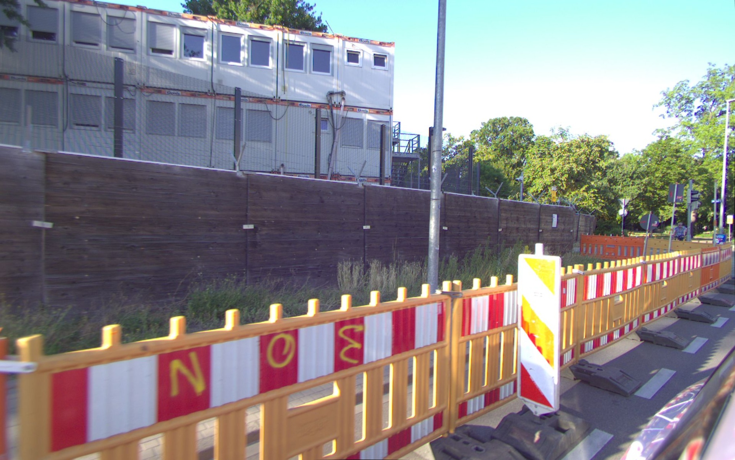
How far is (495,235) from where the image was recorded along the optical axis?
10.7 metres

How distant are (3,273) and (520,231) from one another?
11.4 m

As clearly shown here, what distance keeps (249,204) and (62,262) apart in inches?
97.0

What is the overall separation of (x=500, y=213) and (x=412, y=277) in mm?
4053

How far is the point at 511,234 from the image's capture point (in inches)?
441

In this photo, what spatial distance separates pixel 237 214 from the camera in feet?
19.7

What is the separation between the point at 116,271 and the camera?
493 cm

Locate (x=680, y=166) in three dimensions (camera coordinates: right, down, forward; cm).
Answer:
(3496, -619, 4180)

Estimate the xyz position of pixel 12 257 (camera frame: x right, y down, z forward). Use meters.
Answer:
(-3.94, 0.34, 4.29)

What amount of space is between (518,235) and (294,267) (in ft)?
24.8

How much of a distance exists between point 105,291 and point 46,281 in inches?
23.9

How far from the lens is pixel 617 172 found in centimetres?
4238

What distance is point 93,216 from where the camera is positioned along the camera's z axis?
4.77 metres

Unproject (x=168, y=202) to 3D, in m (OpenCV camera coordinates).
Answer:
(-2.72, -0.32, 5.33)

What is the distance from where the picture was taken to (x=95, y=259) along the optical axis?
15.8 feet

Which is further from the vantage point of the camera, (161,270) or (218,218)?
(218,218)

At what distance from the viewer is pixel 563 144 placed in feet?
95.0

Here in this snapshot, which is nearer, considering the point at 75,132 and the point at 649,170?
the point at 75,132

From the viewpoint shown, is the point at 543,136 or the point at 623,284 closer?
the point at 623,284

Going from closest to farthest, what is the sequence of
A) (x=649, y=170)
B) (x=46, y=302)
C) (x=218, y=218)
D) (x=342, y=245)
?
(x=46, y=302), (x=218, y=218), (x=342, y=245), (x=649, y=170)

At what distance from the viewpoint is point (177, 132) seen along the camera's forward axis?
1436 centimetres

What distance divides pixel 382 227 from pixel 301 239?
191 centimetres

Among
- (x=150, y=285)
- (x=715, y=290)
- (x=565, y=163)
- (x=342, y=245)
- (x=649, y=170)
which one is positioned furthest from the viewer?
(x=649, y=170)
